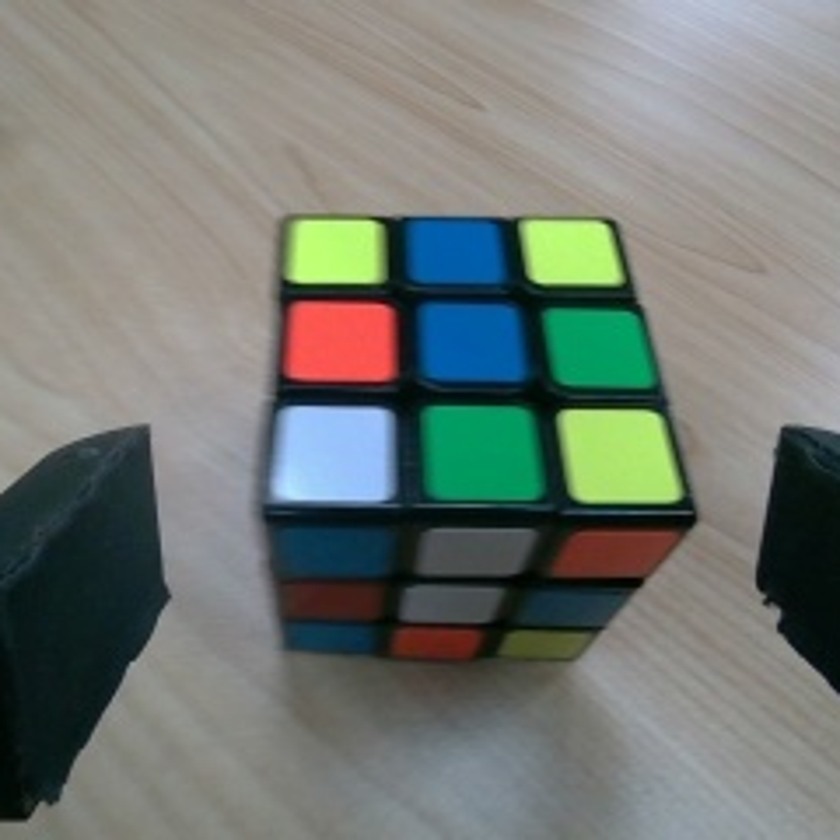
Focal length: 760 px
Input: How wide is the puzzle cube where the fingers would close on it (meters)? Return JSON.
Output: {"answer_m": 0.051}
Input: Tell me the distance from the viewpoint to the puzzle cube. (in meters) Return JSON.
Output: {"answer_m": 0.093}
